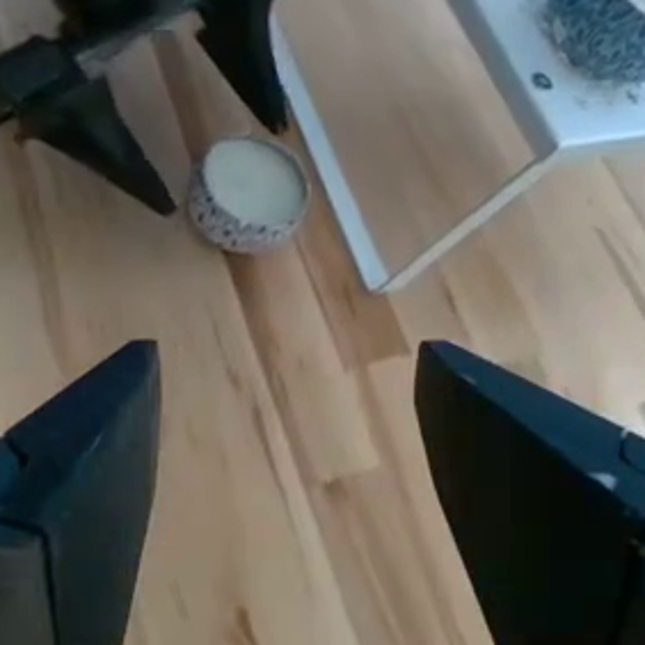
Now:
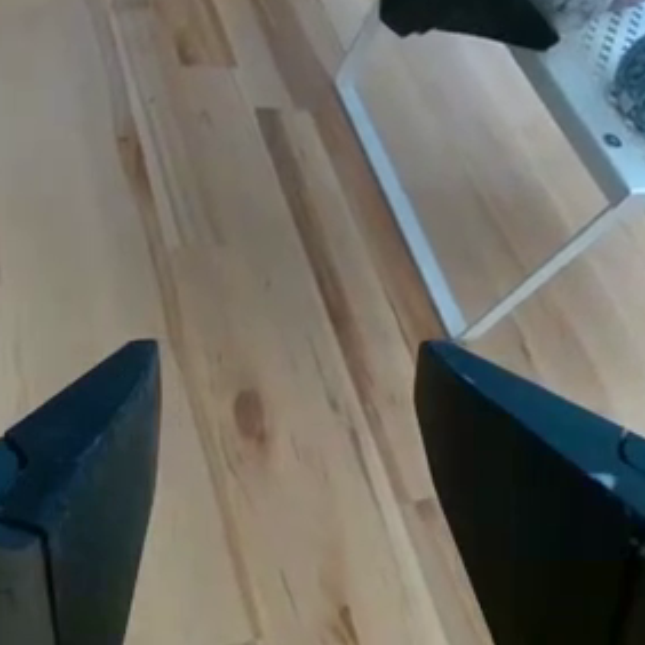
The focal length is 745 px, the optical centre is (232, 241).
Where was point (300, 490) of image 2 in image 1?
[194, 482]
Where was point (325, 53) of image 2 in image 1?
out of view
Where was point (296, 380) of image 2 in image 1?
[191, 355]
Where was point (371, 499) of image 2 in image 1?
[274, 484]
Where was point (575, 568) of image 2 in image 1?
on the gripper
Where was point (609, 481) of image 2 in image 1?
on the gripper
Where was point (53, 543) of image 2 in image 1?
on the gripper
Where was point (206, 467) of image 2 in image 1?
hidden
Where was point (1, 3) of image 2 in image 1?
out of view
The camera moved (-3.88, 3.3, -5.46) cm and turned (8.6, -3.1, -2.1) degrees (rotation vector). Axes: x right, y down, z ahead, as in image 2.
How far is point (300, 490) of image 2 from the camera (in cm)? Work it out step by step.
In image 1: (194, 482)
Lens distortion: small
With the camera's turn undone = (194, 482) rotated by (-8.6, 3.1, 2.1) degrees = (222, 611)
Disparity in y = 611 − 490 = 121 px
Pixels from centre = 611 − 241 = 370 px
Depth = (focal length × move down − pixels from centre × move ahead) / disparity = (745 × 3.3 − 370 × (-5.46)) / 121 = (2458.5 − (-2020.2)) / 121 = 4478.7 / 121 = 37.0 cm
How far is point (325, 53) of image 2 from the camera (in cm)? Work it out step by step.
In image 1: out of view, so can't triangulate
Depth by eye ≈ 58.9 cm
